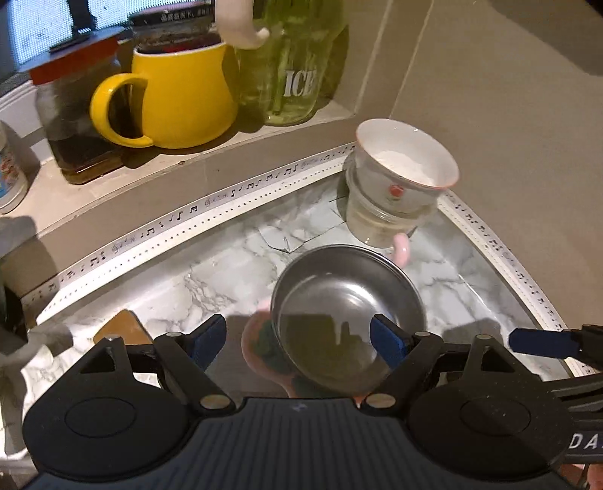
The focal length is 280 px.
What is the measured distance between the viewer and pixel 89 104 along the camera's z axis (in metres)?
0.124

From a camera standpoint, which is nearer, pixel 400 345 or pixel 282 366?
pixel 400 345

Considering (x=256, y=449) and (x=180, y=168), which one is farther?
(x=180, y=168)

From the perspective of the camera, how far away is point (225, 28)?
11.8 centimetres

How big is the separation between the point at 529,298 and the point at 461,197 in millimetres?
154

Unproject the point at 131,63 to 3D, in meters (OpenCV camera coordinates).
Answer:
(-0.108, -0.121, 0.128)

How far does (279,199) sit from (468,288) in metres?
0.258

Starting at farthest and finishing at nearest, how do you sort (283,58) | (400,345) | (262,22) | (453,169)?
(453,169) → (283,58) → (262,22) → (400,345)

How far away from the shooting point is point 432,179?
0.773 feet

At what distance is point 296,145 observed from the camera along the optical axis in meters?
0.260

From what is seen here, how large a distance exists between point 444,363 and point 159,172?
0.205 m

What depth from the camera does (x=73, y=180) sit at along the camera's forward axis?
153 mm

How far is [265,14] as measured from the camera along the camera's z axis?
0.496ft

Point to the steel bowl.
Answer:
[348, 301]

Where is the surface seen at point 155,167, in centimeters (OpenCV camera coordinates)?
(-10.5, -6.0, 18.1)

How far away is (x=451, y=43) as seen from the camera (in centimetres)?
20.4

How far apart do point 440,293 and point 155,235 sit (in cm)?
30.7

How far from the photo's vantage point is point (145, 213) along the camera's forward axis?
202 millimetres
